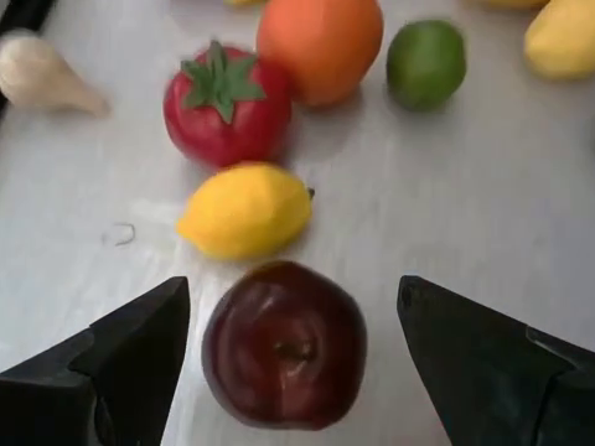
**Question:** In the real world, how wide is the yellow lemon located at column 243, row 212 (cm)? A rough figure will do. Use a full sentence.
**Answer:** The real width of the yellow lemon located at column 243, row 212 is roughly 5 cm.

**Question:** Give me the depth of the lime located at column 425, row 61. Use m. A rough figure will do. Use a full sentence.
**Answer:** The lime located at column 425, row 61 appears at a camera distance of 0.23 m.

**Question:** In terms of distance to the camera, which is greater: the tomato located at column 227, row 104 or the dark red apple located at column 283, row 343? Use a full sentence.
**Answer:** Of the tomato located at column 227, row 104 and the dark red apple located at column 283, row 343, the one with the larger depth is the tomato.

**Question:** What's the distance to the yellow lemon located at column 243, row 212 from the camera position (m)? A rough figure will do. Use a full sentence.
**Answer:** The distance between the lens and the yellow lemon located at column 243, row 212 is 0.20 m.

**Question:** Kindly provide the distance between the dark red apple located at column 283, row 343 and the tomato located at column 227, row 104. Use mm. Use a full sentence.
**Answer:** The dark red apple located at column 283, row 343 and the tomato located at column 227, row 104 sit about 120 mm from each other.

